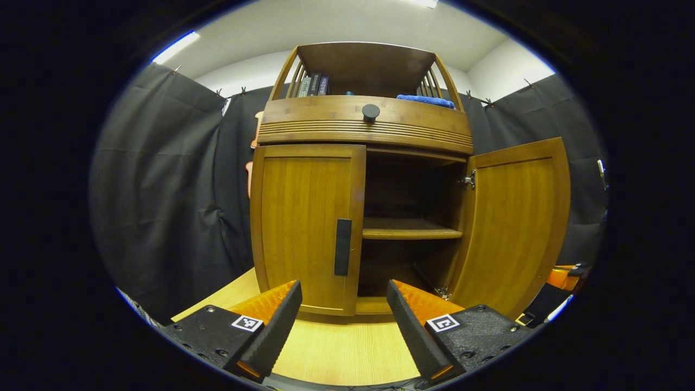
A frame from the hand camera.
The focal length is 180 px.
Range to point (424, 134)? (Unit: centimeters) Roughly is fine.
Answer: 35 centimetres
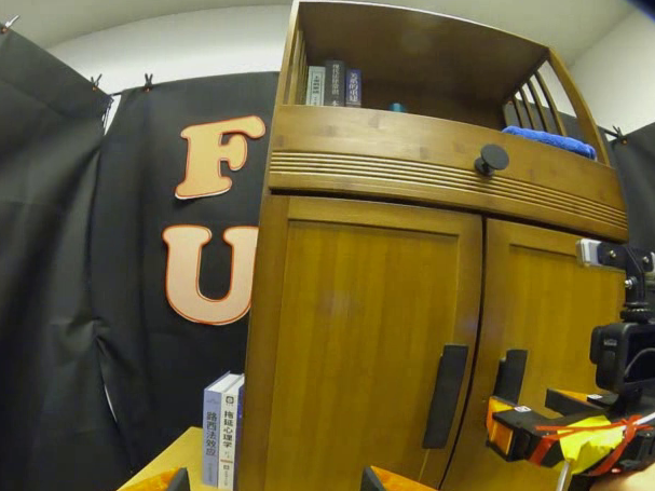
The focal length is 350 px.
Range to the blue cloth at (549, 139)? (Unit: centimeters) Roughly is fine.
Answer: 46 centimetres
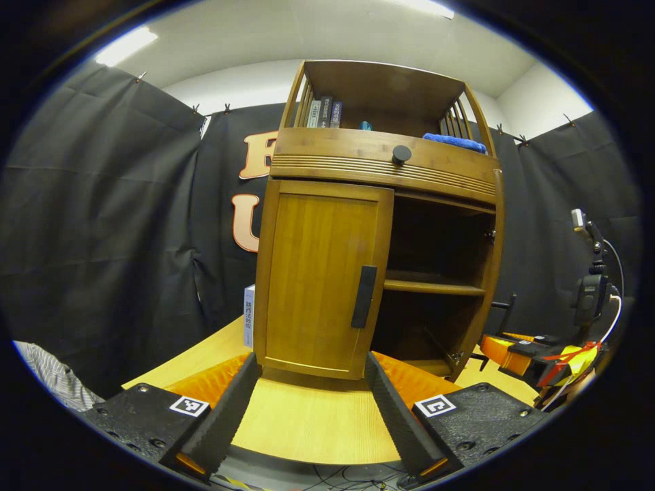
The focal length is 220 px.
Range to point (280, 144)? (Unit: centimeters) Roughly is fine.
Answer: 46 centimetres
